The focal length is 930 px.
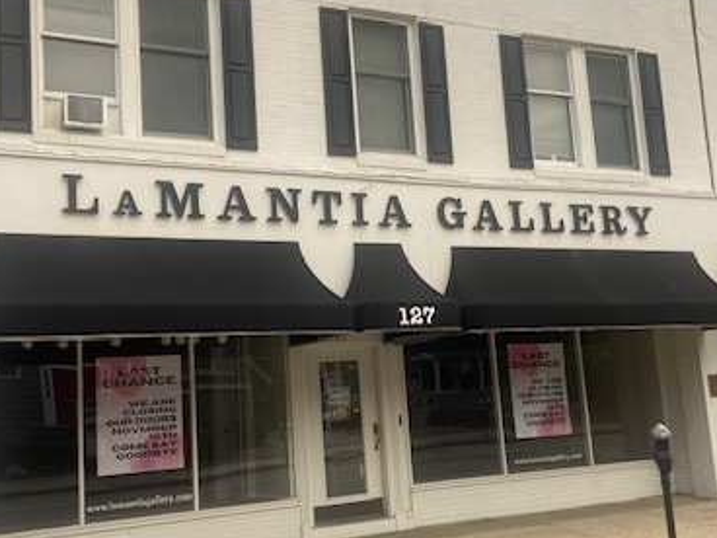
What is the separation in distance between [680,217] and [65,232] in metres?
7.67

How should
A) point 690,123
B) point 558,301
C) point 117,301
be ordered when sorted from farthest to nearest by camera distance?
1. point 690,123
2. point 558,301
3. point 117,301

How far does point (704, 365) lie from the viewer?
39.3 ft

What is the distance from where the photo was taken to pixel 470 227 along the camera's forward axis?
10.7m

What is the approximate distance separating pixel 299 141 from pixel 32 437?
4106 millimetres

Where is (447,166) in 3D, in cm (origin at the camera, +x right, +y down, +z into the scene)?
(104, -120, 1092)

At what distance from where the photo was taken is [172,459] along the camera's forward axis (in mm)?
9709

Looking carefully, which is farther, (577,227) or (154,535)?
(577,227)

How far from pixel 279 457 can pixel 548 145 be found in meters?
5.20

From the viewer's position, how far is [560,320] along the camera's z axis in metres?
10.1

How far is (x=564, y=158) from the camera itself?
39.4 feet

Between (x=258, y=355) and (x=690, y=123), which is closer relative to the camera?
(x=258, y=355)

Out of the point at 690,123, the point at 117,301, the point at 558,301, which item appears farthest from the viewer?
the point at 690,123

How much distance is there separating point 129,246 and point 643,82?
730 centimetres

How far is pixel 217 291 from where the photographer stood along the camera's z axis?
8729mm

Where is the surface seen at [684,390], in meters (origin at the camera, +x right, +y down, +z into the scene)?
(4.27, 1.59, 12.17)

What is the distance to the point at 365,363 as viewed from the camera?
1082 cm

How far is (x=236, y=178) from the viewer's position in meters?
9.66

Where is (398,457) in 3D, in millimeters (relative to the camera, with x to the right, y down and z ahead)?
(460, 2163, 10743)

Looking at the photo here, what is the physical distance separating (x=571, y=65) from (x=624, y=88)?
90cm

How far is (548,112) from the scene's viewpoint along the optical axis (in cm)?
1204

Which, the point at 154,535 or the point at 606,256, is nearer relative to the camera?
the point at 154,535

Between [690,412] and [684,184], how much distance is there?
300 centimetres
